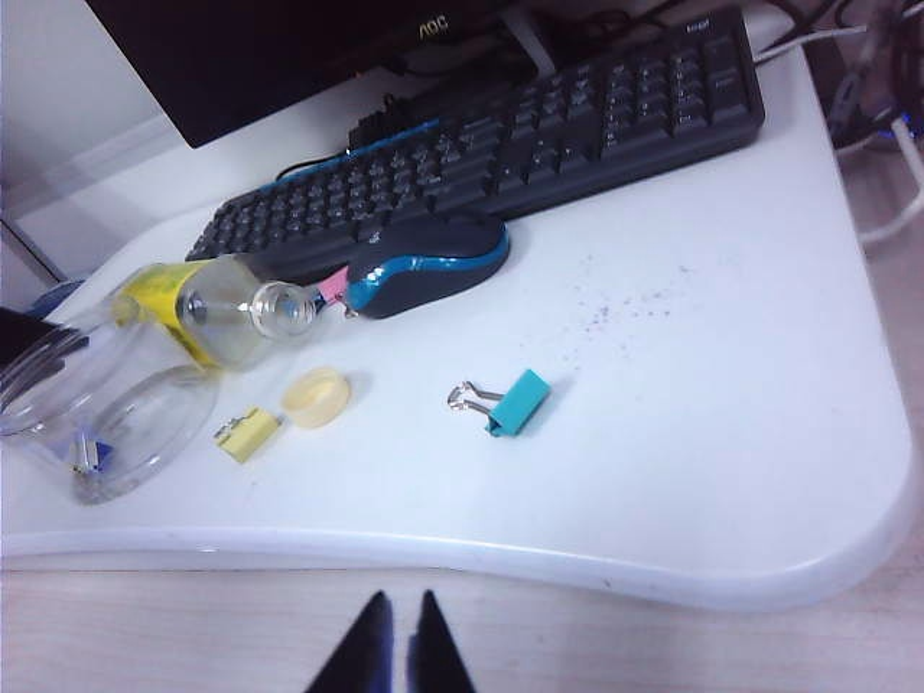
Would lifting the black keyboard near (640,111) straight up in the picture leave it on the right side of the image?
Yes.
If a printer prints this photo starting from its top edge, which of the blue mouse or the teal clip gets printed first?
The blue mouse.
